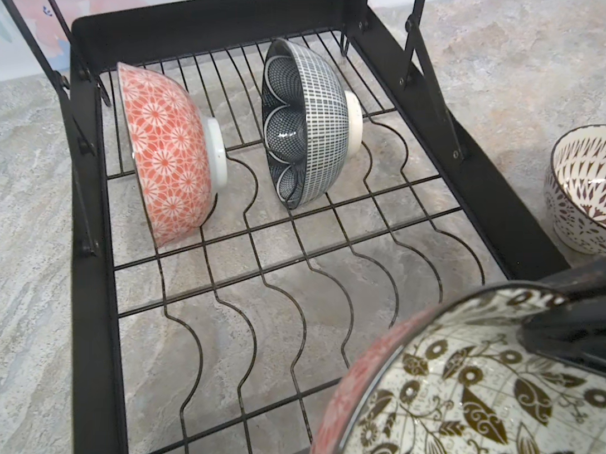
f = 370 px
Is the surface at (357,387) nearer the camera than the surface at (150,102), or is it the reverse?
The surface at (357,387)
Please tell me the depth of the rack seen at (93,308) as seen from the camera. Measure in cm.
22.4 centimeters
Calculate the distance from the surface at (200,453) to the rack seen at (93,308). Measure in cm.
10.4 centimeters
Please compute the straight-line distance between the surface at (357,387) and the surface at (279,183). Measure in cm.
25.8 centimeters
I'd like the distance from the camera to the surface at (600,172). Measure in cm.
31.9 centimeters
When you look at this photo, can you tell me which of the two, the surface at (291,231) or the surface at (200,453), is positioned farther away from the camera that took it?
The surface at (291,231)
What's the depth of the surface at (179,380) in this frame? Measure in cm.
24.8 centimeters
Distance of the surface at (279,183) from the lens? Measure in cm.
33.0 centimeters
